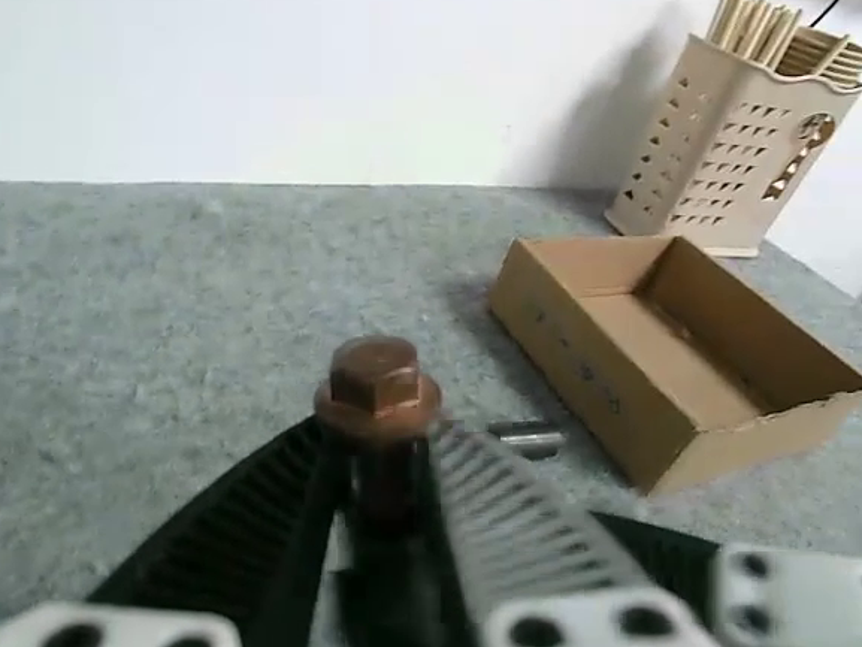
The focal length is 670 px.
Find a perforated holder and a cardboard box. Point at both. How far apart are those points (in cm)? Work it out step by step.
Perforated holder: pixel (737, 133), depth ≈ 51.9 cm
Cardboard box: pixel (693, 380), depth ≈ 41.9 cm
Gap in the image plane ≈ 19.5 cm
Depth gap = 51.9 − 41.9 = 10.0 cm
Distance = √(gap in the image plane² + depth gap²) = √(19.5² + 10.0²) = 21.9 cm
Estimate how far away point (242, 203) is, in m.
0.440
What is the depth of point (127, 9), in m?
0.374
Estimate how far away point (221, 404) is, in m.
0.303
